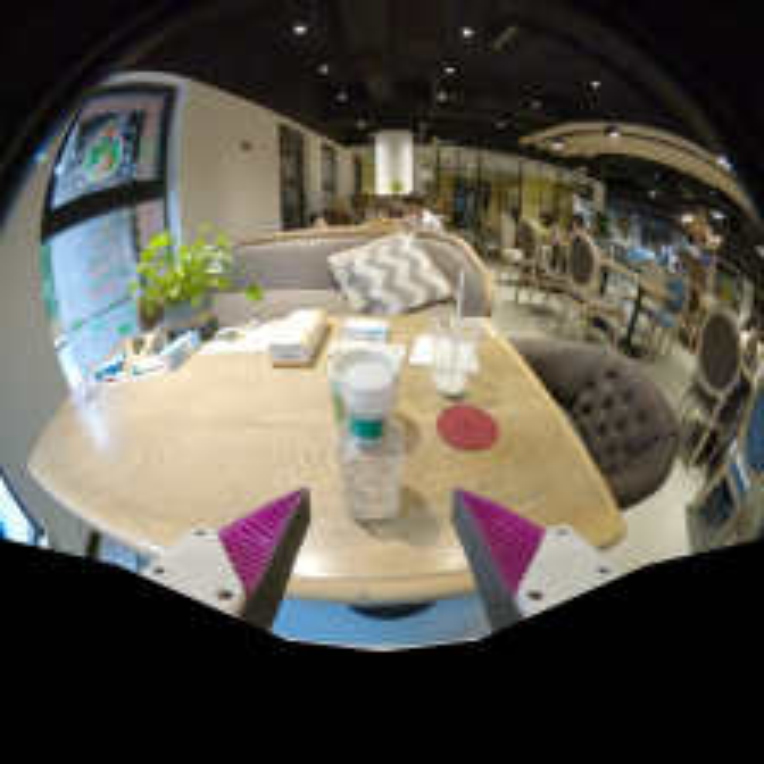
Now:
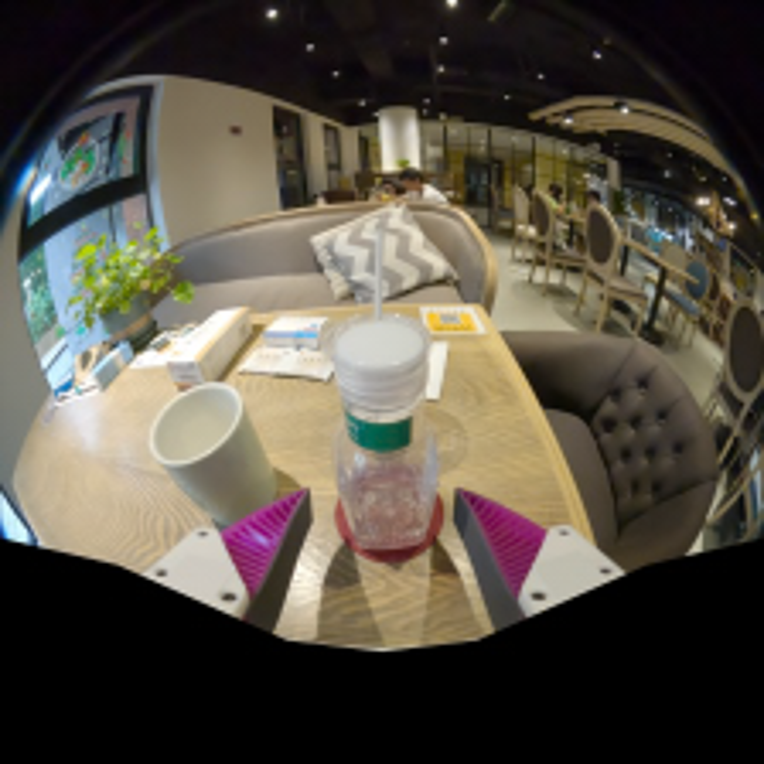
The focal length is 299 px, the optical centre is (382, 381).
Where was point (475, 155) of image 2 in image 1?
[464, 178]
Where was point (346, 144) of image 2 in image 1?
[341, 165]
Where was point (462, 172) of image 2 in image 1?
[449, 195]
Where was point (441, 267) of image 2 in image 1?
[446, 289]
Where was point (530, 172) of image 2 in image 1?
[516, 195]
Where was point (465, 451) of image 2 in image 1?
[499, 398]
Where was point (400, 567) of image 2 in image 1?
[481, 452]
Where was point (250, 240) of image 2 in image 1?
[271, 255]
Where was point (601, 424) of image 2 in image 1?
[581, 410]
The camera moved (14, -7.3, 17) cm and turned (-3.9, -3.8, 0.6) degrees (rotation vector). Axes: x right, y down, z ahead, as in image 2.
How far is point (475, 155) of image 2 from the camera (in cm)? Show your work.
Match in image 1: (464, 178)
Lens distortion: too large to triangulate
Depth by eye: about 445.1 cm
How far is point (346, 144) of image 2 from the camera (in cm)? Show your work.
Match in image 1: (341, 165)
Lens distortion: too large to triangulate
Depth by eye: about 443.0 cm
